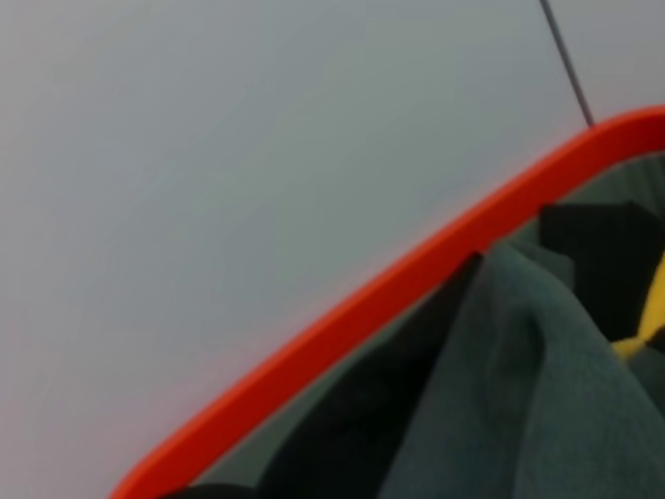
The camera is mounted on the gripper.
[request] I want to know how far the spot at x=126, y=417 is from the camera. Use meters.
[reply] About 0.381 meters
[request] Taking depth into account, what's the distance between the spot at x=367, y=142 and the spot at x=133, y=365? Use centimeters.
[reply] About 14.6 centimeters
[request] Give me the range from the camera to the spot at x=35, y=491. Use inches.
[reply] About 14.7 inches
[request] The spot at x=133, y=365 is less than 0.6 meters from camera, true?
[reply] Yes
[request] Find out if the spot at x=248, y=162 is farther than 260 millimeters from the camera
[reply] Yes
